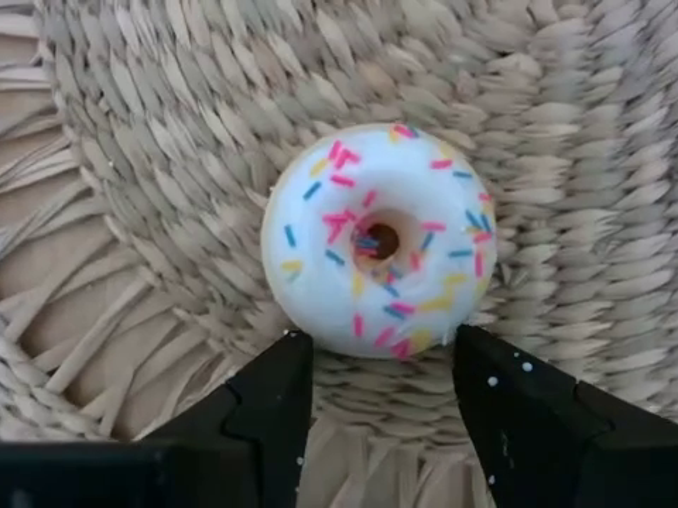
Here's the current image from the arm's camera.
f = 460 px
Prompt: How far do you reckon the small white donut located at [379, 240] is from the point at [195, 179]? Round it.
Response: 2 inches

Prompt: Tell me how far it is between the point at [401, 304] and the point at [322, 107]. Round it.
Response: 2 inches

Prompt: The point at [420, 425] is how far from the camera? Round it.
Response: 4 inches

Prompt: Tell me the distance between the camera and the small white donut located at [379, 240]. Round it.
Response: 4 inches

